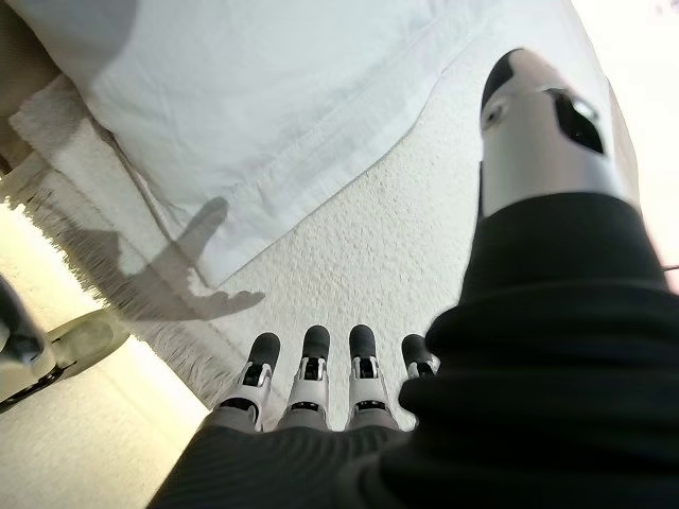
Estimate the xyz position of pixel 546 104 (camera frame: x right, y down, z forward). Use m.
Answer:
(0.040, -0.031, 0.063)

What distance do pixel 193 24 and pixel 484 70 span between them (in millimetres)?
250

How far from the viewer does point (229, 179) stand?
0.920 ft

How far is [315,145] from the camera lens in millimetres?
279

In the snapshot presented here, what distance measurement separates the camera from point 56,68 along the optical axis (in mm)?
262

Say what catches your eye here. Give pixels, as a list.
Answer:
- blanket (393, 245)

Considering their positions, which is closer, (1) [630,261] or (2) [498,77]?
(1) [630,261]

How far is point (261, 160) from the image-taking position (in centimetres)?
27.9

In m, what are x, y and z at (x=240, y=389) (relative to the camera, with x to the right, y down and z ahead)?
(-0.036, 0.046, 0.120)

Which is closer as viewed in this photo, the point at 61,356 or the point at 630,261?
the point at 630,261

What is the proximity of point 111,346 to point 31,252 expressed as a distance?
15.1 cm

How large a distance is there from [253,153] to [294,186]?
1.79 inches

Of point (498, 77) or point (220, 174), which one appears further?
point (220, 174)

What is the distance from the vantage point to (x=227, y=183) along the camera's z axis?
0.920 ft

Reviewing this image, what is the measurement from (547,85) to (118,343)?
1.701 ft

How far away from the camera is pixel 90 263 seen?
312 millimetres

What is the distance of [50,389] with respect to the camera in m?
0.390

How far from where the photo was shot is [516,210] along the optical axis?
59 mm
